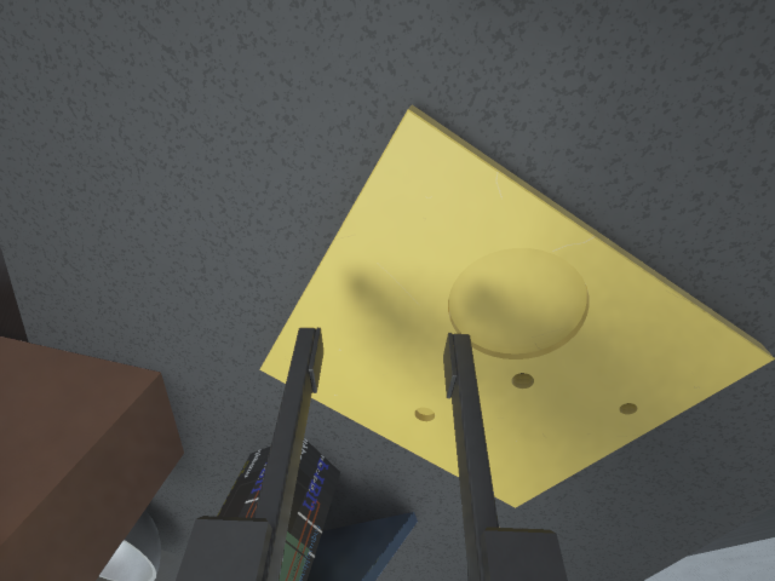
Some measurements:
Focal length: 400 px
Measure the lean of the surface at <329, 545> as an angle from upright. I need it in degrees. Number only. 32
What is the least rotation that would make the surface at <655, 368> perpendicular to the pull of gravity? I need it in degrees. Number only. 0
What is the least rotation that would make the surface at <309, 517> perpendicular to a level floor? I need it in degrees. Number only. 0
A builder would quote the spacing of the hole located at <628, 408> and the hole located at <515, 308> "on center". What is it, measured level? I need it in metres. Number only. 0.074
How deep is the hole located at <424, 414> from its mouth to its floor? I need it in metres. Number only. 0.004
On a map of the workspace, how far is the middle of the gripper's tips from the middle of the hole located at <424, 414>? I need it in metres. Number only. 0.075
